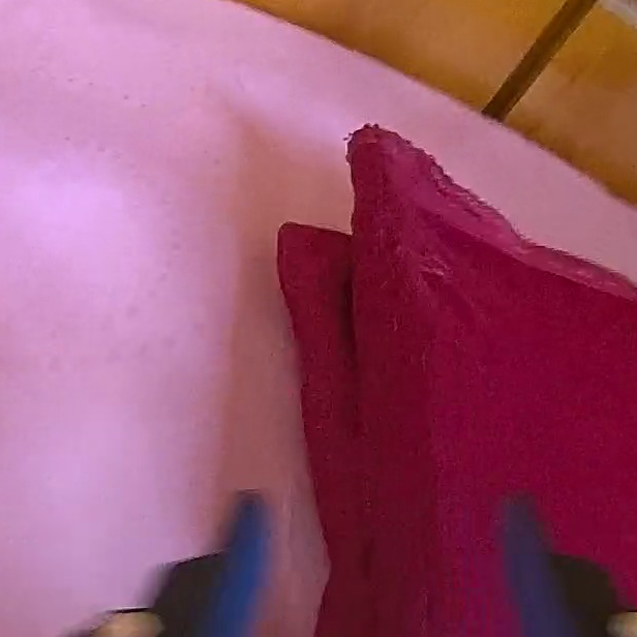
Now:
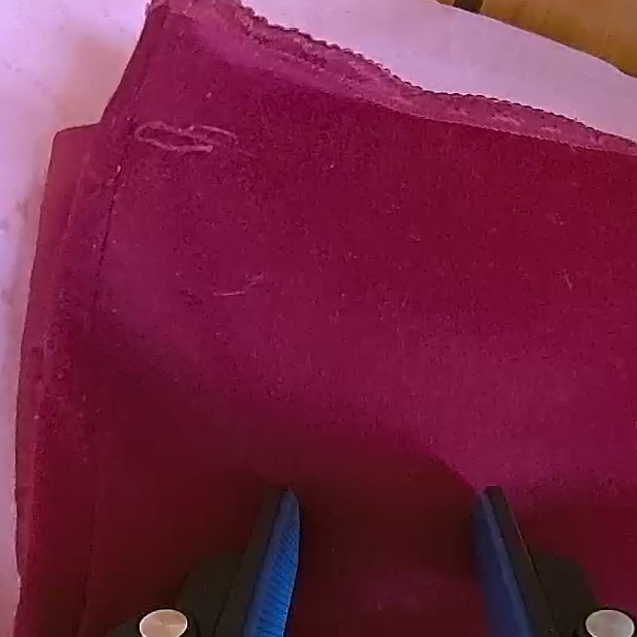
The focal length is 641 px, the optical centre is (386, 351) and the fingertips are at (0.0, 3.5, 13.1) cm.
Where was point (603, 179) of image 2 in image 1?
[631, 320]
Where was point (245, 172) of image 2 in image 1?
[457, 300]
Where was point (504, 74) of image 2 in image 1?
[540, 202]
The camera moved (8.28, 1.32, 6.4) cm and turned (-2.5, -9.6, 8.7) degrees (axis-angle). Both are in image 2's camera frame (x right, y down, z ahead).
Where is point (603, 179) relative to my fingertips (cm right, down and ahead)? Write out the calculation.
In image 1: (631, 320)
Lens distortion: large, but it has little effect on this depth
With the camera's turn undone = (631, 320) rotated by (2.5, 9.6, -8.7) degrees = (754, 240)
Disparity in x = 754 - 603 = 151 px
Pixels from centre = 754 - 386 = 368 px
Depth = (focal length * move right - pixels from centre * move ahead) / disparity = (641 * 8.28 - 368 * 6.4) / 151 = (5307.48 - 2355.2) / 151 = 2952.28 / 151 = 19.6 cm
Right of the camera ≈ 7.1 cm
Down from the camera ≈ -5.6 cm
Offset = (right, down, depth) - fingertips = (7.1, -5.6, 19.6) - (0.0, 3.5, 13.1) = (7.1, -9.1, 6.5) cm
Between the fingers? no
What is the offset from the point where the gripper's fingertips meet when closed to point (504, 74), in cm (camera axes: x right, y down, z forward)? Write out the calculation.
In image 1: (540, 202)
Lens distortion: large, but it has little effect on this depth
With the camera's turn undone = (540, 202) rotated by (2.5, 9.6, -8.7) degrees = (633, 132)
Disparity in x = 633 - 504 = 129 px
Pixels from centre = 633 - 386 = 247 px
Depth = (focal length * move right - pixels from centre * move ahead) / disparity = (641 * 8.28 - 247 * 6.4) / 129 = (5307.48 - 1580.8) / 129 = 3726.68 / 129 = 28.9 cm
Right of the camera ≈ 5.8 cm
Down from the camera ≈ -13.5 cm
Offset = (right, down, depth) - fingertips = (5.8, -13.5, 28.9) - (0.0, 3.5, 13.1) = (5.8, -17.0, 15.8) cm
Between the fingers? no
